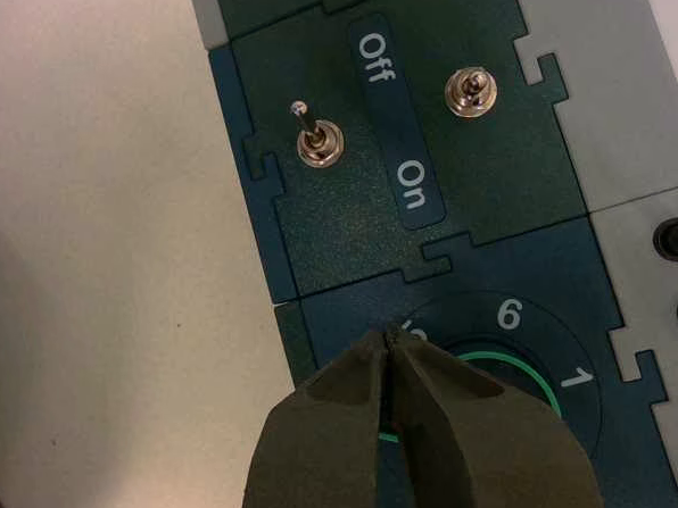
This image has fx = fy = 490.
The estimated depth of point (156, 330) from the camera is 0.281 m.
Point (33, 300) and point (397, 192) differ in depth, and the closer of them is point (397, 192).
Point (360, 159) has a depth from the camera of 0.166 m.
From where the picture was taken, point (426, 274) is about 0.160 m away.
